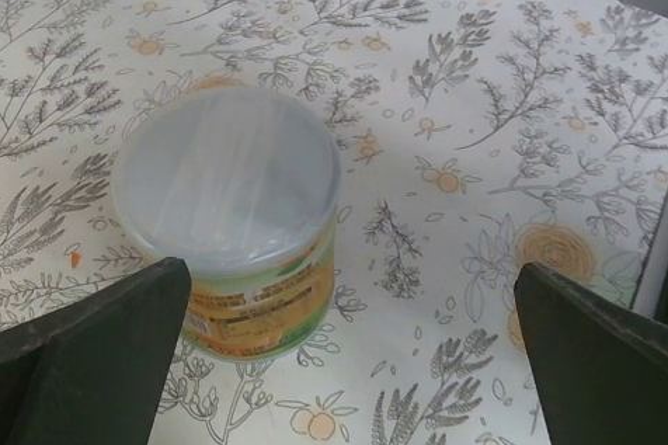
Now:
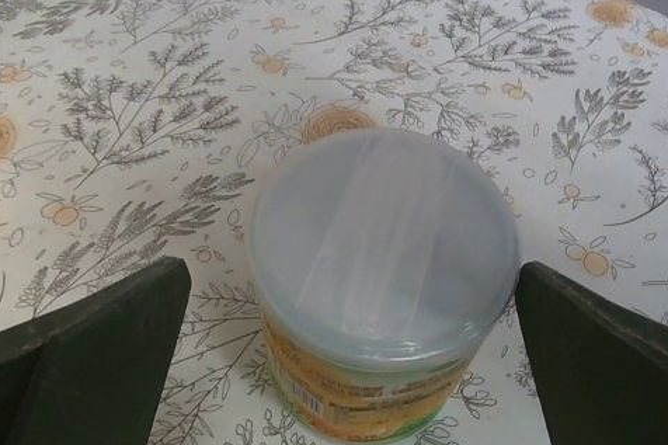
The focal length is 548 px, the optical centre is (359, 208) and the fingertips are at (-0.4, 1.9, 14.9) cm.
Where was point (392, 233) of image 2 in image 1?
[231, 167]
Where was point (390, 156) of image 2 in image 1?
[230, 107]
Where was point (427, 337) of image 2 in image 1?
[263, 243]
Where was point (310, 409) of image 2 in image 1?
[201, 331]
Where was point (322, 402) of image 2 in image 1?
[204, 320]
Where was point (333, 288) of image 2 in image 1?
[183, 217]
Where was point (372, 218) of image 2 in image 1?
[214, 158]
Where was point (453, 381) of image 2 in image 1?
[314, 287]
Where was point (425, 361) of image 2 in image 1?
[268, 262]
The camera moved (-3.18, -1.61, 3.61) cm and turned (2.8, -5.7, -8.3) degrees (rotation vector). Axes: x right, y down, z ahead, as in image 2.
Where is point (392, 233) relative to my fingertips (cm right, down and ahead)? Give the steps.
Same point in image 1: (231, 167)
Lens distortion: small
With the camera's turn undone = (231, 167) rotated by (-2.8, 5.7, 8.3) degrees = (293, 180)
Shift in x = 293 - 392 = -99 px
Pixels from centre = 293 - 359 = -66 px
Depth = (focal length * move right - pixels from centre * move ahead) / shift = (548 * (-3.18) - (-66) * 3.61) / (-99) = (-1742.64 - (-238.26)) / (-99) = -1504.38 / (-99) = 15.2 cm
Right of the camera = (x - centre x) * depth / focal length = (392 - 359) * 15.2 / 548 = 0.9 cm
Down from the camera = (y - centre y) * depth / focal length = (233 - 208) * 15.2 / 548 = 0.7 cm
Offset = (right, down, depth) - fingertips = (0.9, 0.7, 15.2) - (-0.4, 1.9, 14.9) = (1.3, -1.2, 0.3) cm
Between the fingers? maybe
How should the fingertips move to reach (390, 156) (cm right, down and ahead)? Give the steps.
Same point in image 1: (230, 107)
Lens distortion: small
With the camera's turn undone = (230, 107) rotated by (-2.8, 5.7, 8.3) degrees = (301, 123)
Shift in x = 301 - 390 = -89 px
Pixels from centre = 301 - 359 = -58 px
Depth = (focal length * move right - pixels from centre * move ahead) / shift = (548 * (-3.18) - (-58) * 3.61) / (-89) = (-1742.64 - (-209.38)) / (-89) = -1533.26 / (-89) = 17.2 cm
Right of the camera = (x - centre x) * depth / focal length = (390 - 359) * 17.2 / 548 = 1.0 cm
Down from the camera = (y - centre y) * depth / focal length = (156 - 208) * 17.2 / 548 = -1.6 cm
Offset = (right, down, depth) - fingertips = (1.0, -1.6, 17.2) - (-0.4, 1.9, 14.9) = (1.4, -3.5, 2.3) cm
Between the fingers? no
